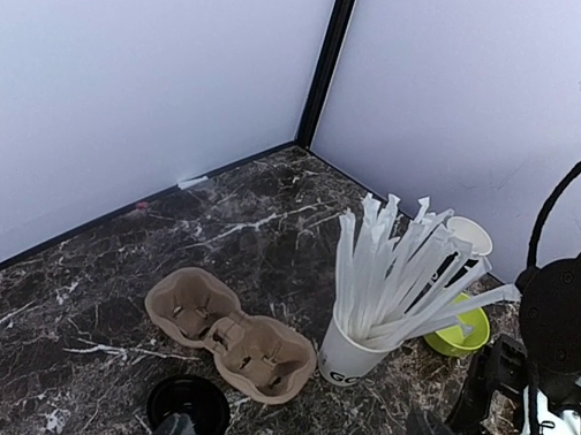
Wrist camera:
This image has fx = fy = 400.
If the cup slid a bit leftward in the camera's view, would the room between it and the gripper become larger or smaller? smaller
If this camera image were flipped horizontally once, which side of the black lid would the cup be on: right or left? left
Quick one, camera's view: which side of the black lid is farther from the gripper, right or left? left
